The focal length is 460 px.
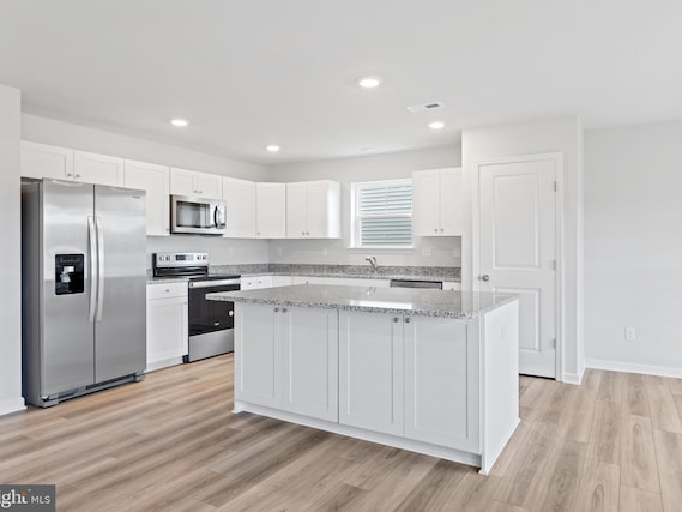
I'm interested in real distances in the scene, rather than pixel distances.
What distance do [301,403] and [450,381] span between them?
1067 millimetres

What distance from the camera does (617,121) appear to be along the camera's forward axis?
4.33 m

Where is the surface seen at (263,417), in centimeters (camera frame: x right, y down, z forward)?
(-55, 116, 334)

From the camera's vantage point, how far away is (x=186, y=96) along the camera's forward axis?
3722 mm

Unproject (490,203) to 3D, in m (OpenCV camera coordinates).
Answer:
(1.47, -0.52, 4.51)

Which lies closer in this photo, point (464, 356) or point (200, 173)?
point (464, 356)

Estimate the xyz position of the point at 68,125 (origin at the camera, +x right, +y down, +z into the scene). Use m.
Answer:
(-2.59, -1.25, 4.52)

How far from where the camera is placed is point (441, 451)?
2652 mm

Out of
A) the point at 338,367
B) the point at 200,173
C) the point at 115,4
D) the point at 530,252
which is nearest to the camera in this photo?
the point at 115,4

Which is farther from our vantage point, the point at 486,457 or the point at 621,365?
the point at 621,365

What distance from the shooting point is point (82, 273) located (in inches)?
151

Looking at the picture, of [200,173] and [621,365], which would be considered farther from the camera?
[200,173]

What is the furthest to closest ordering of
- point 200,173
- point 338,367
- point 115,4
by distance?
point 200,173, point 338,367, point 115,4

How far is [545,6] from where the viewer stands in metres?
2.28

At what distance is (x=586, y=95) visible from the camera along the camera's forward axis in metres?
3.57

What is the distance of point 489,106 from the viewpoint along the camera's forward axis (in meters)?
3.86

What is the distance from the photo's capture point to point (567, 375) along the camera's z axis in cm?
417

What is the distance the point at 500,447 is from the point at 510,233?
7.49 feet

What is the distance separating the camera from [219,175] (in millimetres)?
5928

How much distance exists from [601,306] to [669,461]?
2296mm

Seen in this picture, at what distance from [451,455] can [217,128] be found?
12.2 ft

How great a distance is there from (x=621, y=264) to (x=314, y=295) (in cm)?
326

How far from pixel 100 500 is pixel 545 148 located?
4.25 metres
